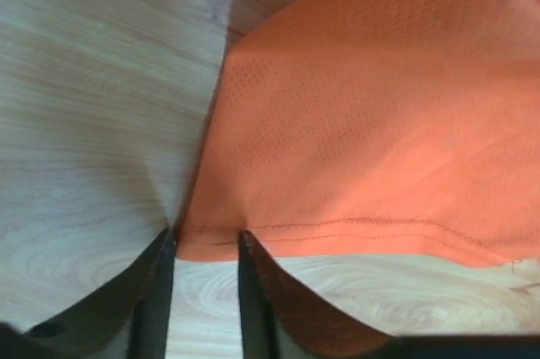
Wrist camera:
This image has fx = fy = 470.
Sideways, where's the orange cloth near <395, 115> compared to the fingertips? Tell me briefly.
Estimate: 0.053m right.

How far is the orange cloth near <395, 115> beyond where the jaws currently end, along the gripper axis? Tell me briefly.
Roughly 0.016m.

